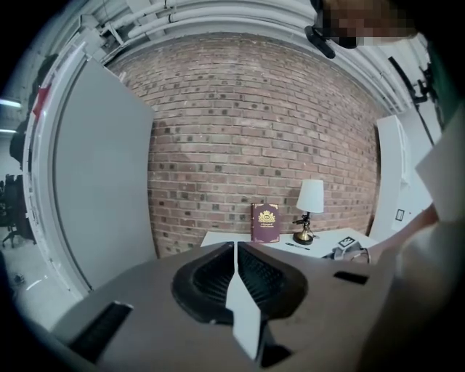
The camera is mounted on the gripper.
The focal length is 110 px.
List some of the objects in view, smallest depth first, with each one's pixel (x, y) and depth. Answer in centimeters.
table lamp: [310, 200], 51.2 cm
maroon book: [265, 221], 58.6 cm

